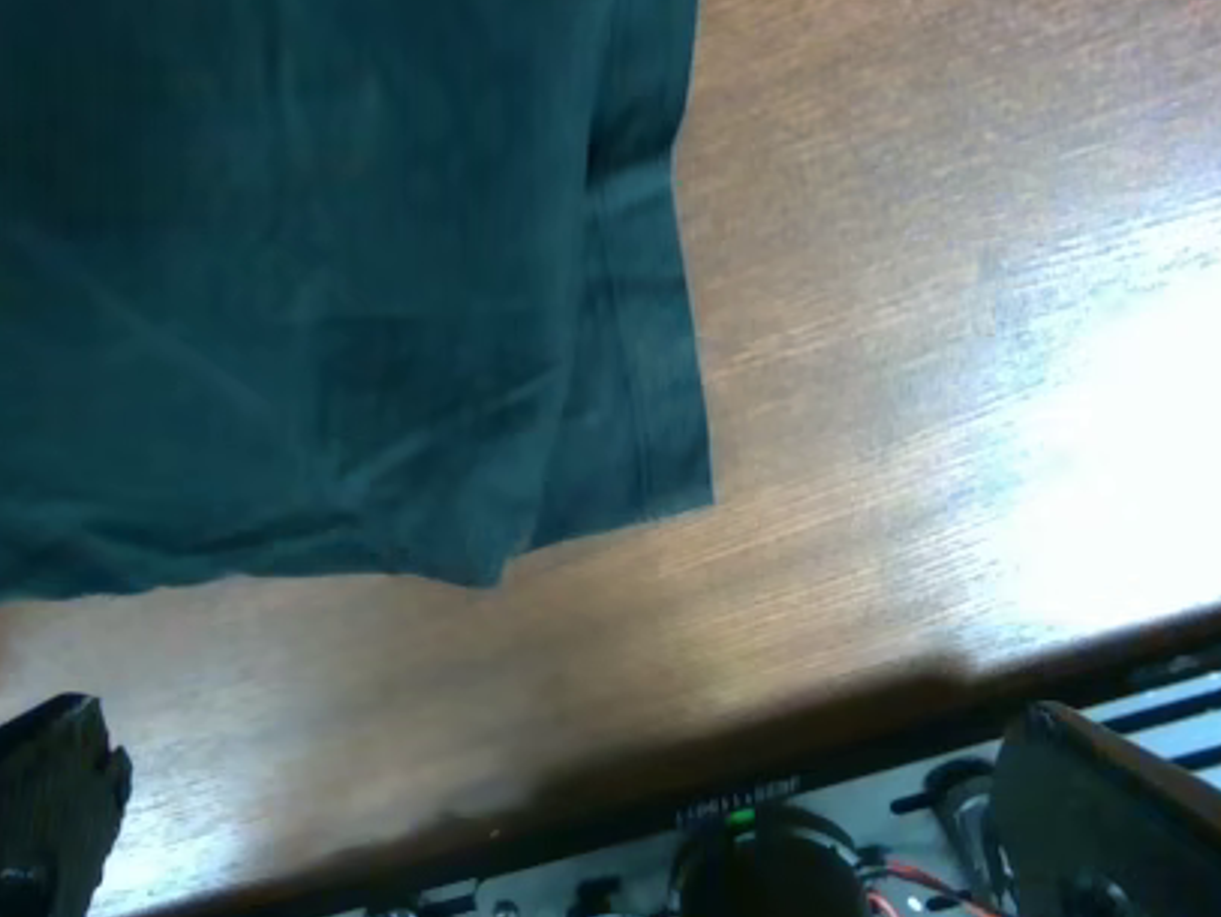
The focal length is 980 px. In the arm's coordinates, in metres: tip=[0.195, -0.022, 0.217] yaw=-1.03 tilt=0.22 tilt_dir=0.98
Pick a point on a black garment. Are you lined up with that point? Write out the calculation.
Black garment: at (145, 260)
Where the gripper would land: (622, 343)
Gap right in the picture ≈ -0.157 m
Gap up in the picture ≈ 0.024 m
Picture right, in the arm's axes = (cos(yaw), sin(yaw)) = (cos(-1.03), sin(-1.03)) = (0.515, -0.857)
Picture up, in the arm's axes = (-sin(yaw), cos(yaw)) = (0.857, 0.515)
Move = gap right · picture right + gap up · picture up = -0.157 · (0.515, -0.857) + 0.024 · (0.857, 0.515) = (-0.060, 0.147) m
New position = tip + move = (0.195, -0.022) + (-0.060, 0.147) = (0.135, 0.125) m
Distance to move = √((-0.060)² + 0.147²) = 0.159 m
Lined up (within 0.02 m)? 0.159 ≥ 0.02, so no
